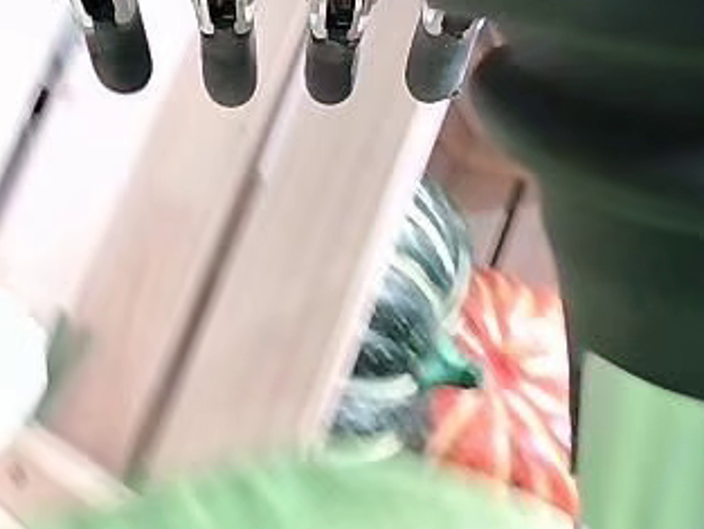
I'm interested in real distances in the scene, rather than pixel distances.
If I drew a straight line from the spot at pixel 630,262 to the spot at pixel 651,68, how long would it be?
Approximately 2 centimeters.
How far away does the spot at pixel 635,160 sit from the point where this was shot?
Approximately 6 centimeters.
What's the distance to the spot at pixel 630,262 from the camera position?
Approximately 7 centimeters.
